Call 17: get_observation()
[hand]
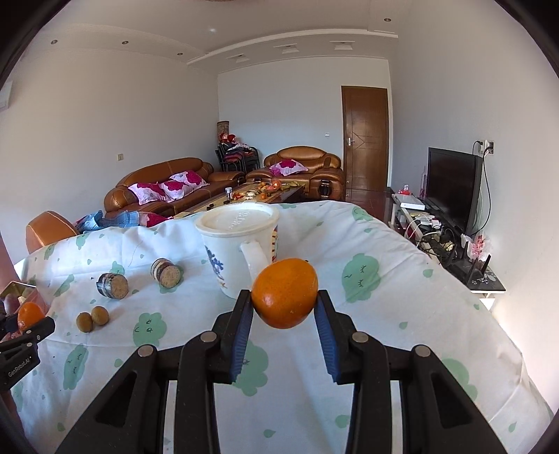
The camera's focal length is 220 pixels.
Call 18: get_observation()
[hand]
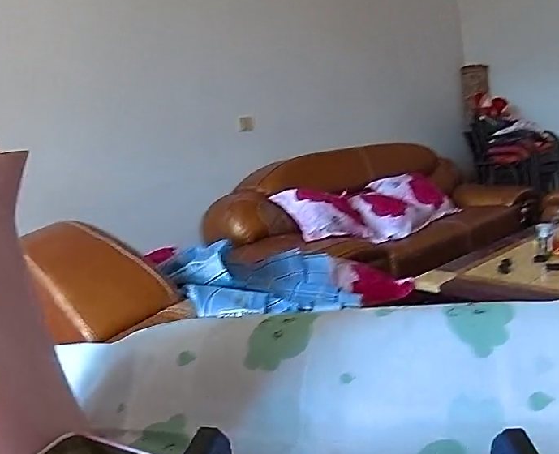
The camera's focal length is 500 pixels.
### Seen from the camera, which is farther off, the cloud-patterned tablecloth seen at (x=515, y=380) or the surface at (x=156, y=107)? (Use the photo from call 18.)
The surface at (x=156, y=107)

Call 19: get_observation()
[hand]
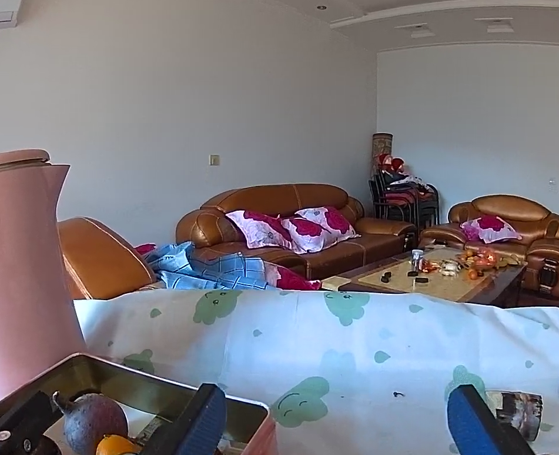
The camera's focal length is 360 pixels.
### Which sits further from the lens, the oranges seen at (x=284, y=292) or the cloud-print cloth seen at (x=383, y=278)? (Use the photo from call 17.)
The cloud-print cloth

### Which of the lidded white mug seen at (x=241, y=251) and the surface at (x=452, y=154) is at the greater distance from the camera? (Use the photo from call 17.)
The surface at (x=452, y=154)

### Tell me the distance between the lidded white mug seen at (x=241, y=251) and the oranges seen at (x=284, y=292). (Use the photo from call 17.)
0.12 m

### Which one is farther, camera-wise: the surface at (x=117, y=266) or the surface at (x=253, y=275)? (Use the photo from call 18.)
The surface at (x=253, y=275)

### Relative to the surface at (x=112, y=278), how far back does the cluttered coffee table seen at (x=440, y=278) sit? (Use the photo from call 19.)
0.54 m

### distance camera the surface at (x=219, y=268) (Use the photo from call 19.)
1.54 m

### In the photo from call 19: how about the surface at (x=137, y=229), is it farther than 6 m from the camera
Nope

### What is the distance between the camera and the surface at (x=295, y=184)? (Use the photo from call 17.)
2.29 m

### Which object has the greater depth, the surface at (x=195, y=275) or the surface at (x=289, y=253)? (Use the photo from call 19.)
The surface at (x=289, y=253)

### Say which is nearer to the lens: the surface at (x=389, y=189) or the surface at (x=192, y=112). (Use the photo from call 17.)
The surface at (x=192, y=112)

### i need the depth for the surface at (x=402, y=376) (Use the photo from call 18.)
0.29 m

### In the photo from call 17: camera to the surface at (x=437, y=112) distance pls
1.46 m

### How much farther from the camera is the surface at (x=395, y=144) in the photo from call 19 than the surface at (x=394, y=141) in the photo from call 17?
1.28 m

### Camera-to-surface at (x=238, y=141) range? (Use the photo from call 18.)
2.91 m

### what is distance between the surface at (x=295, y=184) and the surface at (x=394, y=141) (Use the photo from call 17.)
2.42 m

